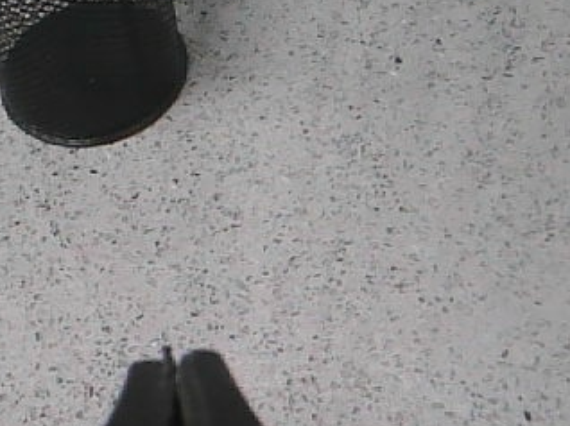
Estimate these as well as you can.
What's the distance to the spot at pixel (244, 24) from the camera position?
37.9 centimeters
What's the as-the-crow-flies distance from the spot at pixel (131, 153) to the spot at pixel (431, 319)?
13.1 centimeters
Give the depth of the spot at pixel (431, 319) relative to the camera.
30.2 centimeters
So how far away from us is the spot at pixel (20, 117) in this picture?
34.6 centimeters
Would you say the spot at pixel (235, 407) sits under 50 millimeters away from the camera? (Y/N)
N
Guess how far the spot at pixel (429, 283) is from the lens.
31.0 centimeters
